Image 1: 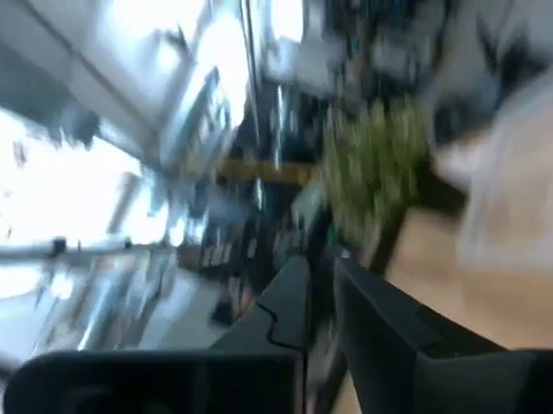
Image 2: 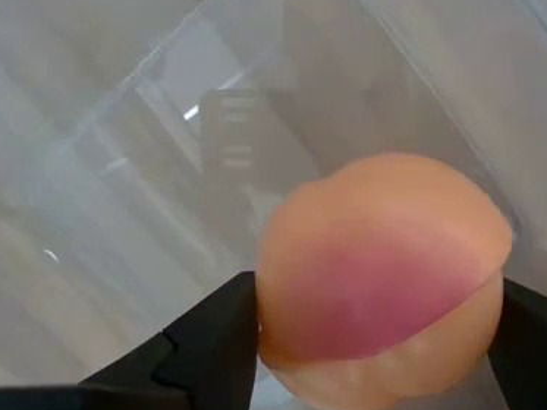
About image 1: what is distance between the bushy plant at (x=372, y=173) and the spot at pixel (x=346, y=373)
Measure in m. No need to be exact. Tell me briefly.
They're about 0.4 m apart.

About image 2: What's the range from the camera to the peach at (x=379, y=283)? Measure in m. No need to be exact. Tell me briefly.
Estimated at 0.1 m.

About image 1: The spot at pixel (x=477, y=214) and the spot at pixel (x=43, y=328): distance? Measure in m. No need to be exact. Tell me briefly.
They're about 4.0 m apart.

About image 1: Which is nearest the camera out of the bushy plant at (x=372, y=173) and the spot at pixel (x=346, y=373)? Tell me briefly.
The bushy plant at (x=372, y=173) is closer to the camera.

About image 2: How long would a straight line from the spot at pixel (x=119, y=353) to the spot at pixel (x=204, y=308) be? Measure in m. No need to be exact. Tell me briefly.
approx 0.1 m

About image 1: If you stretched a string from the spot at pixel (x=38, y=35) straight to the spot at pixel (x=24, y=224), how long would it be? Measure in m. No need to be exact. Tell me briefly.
Around 1.5 m, point to point.

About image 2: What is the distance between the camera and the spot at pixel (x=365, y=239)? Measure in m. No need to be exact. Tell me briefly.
About 0.1 m from the camera.

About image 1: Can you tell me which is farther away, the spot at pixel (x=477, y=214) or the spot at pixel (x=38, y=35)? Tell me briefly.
The spot at pixel (x=38, y=35) lies farther out.

